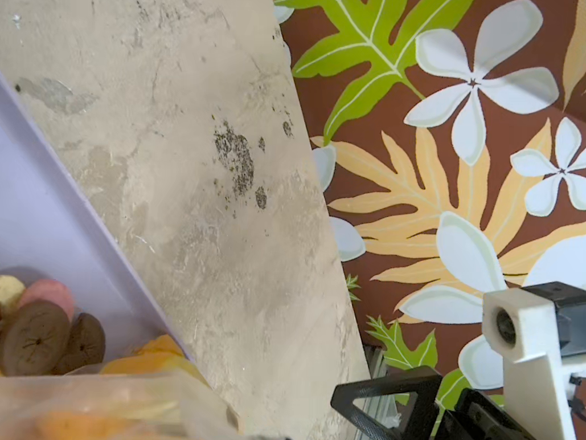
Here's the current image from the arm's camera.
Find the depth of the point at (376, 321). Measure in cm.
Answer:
60.4 centimetres
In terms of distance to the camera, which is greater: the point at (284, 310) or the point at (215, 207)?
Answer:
the point at (284, 310)
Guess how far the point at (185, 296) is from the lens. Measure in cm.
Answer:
25.0 centimetres
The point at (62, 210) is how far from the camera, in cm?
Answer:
17.7 centimetres
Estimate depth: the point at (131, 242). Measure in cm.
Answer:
21.7 centimetres
